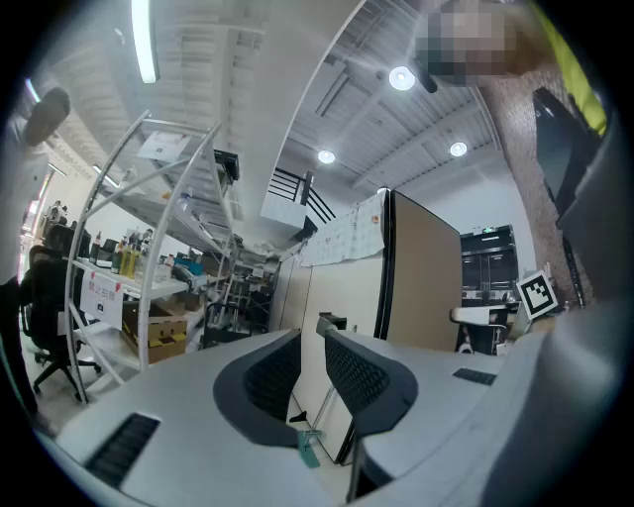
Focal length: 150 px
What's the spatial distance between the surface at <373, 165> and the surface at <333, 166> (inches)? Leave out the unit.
59.9
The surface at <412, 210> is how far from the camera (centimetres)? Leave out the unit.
85.7
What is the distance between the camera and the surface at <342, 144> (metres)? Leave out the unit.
4.230
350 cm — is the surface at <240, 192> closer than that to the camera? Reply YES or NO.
YES
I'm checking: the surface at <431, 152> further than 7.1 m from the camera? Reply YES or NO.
NO
